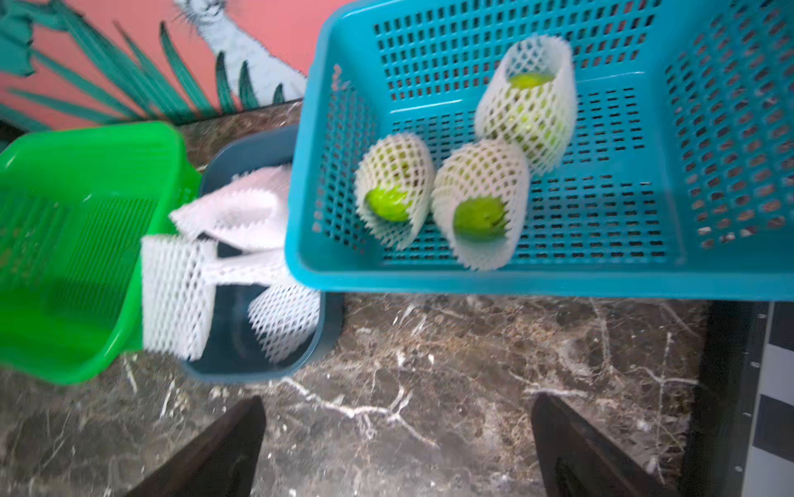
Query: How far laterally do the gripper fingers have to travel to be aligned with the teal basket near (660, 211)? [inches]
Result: right: 9.4 inches
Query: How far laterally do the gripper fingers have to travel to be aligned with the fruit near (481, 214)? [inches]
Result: right: 2.5 inches
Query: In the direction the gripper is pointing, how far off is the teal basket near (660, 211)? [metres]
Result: 0.179 metres
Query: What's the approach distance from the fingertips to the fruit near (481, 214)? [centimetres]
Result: 13.7 centimetres
